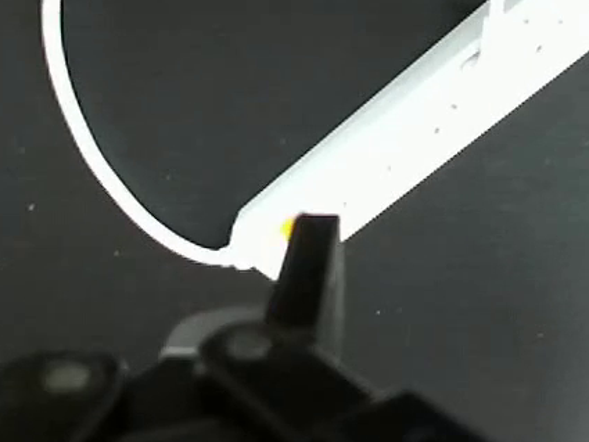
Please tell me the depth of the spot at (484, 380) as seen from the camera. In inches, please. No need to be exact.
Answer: around 31 in
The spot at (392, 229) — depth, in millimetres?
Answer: around 702 mm
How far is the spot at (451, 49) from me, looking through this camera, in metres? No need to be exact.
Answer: around 0.59 m
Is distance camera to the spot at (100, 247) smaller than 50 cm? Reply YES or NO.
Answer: NO
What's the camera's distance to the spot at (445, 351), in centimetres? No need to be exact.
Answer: around 77 cm
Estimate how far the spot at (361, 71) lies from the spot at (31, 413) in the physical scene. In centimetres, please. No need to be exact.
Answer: around 54 cm
